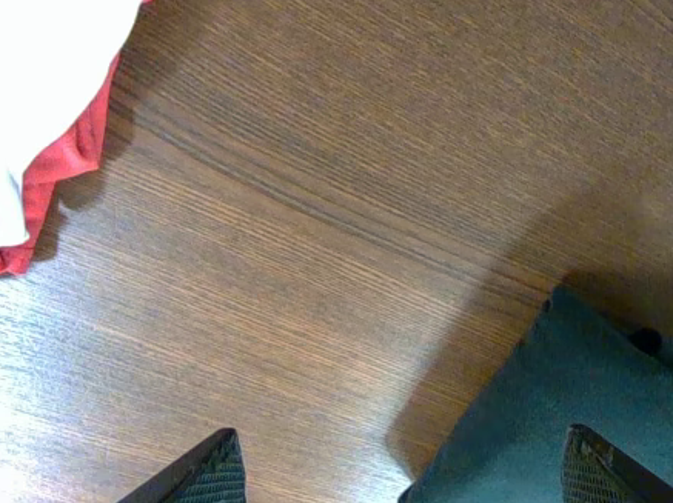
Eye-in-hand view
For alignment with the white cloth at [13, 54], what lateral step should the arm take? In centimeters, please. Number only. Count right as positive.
-15.2
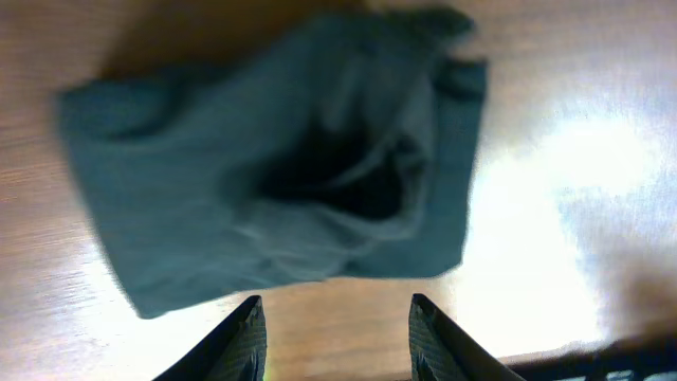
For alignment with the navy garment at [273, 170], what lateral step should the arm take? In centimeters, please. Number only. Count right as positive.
-4.0
